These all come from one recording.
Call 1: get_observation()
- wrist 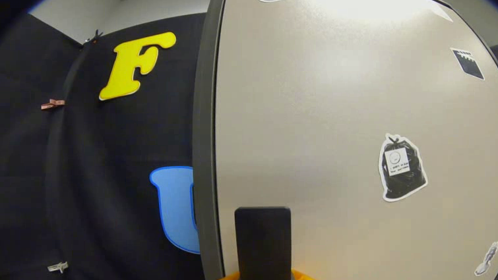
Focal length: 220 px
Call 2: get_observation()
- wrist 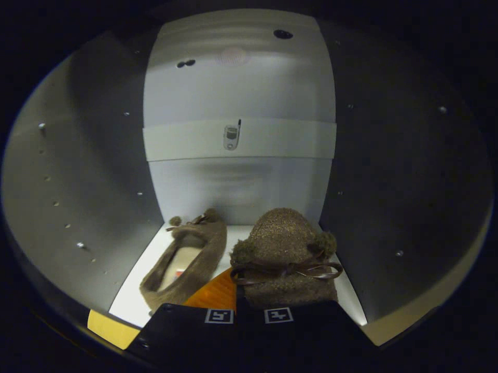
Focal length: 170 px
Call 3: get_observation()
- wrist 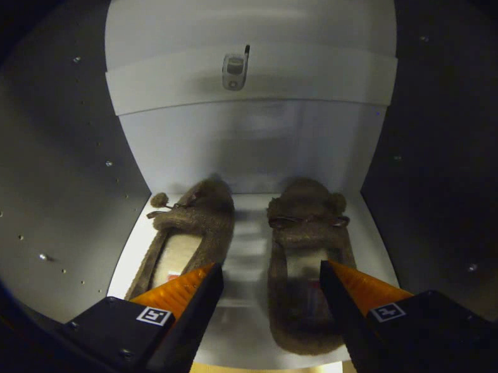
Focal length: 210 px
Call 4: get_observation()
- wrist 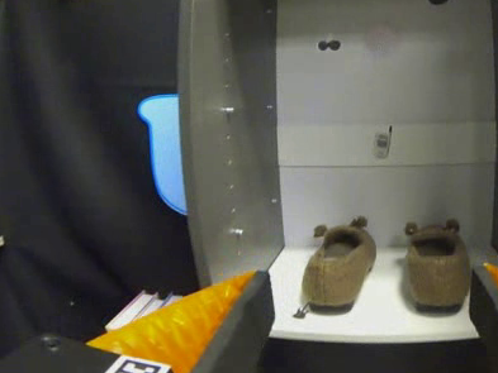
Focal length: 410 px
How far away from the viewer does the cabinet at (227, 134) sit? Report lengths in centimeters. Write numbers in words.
forty-six centimetres
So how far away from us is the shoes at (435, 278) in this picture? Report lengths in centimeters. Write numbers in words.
forty-two centimetres
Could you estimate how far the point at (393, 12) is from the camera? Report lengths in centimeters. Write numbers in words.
fifty-four centimetres
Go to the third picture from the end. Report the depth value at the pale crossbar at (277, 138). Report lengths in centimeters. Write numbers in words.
twenty-six centimetres
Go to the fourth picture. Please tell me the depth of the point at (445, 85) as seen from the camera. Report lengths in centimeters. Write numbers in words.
fifty-five centimetres
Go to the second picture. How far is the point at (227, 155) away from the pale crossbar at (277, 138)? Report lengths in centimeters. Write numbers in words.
eight centimetres
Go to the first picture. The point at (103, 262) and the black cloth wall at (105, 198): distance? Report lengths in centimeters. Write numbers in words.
twenty-five centimetres
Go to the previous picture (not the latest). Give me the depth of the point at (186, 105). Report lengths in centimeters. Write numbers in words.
twenty-one centimetres
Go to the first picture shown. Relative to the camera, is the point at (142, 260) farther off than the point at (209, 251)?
yes
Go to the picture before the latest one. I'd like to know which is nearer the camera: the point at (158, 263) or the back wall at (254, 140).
the point at (158, 263)
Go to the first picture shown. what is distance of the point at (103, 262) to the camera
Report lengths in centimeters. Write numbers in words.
forty-eight centimetres
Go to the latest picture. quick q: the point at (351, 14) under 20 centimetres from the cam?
no
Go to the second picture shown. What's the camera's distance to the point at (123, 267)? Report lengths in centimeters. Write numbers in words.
eighteen centimetres
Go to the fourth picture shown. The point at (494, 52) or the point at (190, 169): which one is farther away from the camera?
the point at (494, 52)
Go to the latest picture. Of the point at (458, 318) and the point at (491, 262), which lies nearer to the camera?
the point at (458, 318)
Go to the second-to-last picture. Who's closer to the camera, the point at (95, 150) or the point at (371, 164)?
the point at (95, 150)
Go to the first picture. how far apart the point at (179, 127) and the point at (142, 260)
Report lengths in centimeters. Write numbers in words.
forty-eight centimetres
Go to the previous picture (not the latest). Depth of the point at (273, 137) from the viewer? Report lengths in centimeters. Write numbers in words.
twenty-three centimetres
